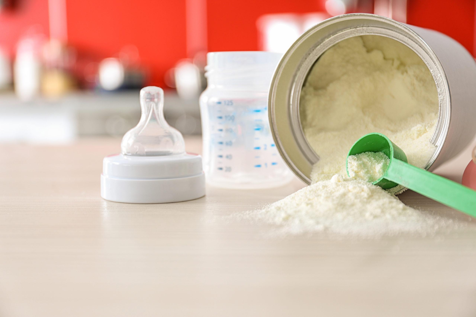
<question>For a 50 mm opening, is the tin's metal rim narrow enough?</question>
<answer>no</answer>
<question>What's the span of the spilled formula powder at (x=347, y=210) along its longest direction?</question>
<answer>about 109 mm</answer>
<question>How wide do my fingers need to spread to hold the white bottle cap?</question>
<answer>about 59 mm</answer>
